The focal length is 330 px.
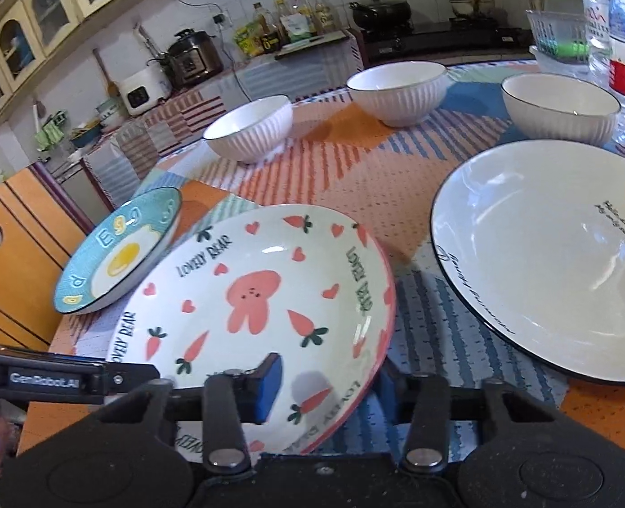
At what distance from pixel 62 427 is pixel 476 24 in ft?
5.474

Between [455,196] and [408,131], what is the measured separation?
17.9cm

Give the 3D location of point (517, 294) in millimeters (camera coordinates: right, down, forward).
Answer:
(116, 21, 163)

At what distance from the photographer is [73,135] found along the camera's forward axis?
4.840 feet

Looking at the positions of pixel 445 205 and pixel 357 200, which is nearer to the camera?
pixel 445 205

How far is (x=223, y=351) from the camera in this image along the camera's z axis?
200 millimetres

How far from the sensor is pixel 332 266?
0.701 ft

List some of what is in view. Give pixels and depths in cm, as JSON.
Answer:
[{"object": "bunny plate", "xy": [257, 316], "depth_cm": 21.2}]

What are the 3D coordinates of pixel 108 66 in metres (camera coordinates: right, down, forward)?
(-1.113, -1.050, 1.367)

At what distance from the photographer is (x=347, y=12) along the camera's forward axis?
1.276 meters

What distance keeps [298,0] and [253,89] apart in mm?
575

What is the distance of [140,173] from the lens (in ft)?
4.509

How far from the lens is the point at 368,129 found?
14.89 inches

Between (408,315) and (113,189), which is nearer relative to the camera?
(408,315)

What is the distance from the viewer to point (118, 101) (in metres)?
1.429

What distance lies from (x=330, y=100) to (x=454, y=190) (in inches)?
14.87

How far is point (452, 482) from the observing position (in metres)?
0.045

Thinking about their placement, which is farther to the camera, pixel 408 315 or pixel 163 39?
pixel 163 39
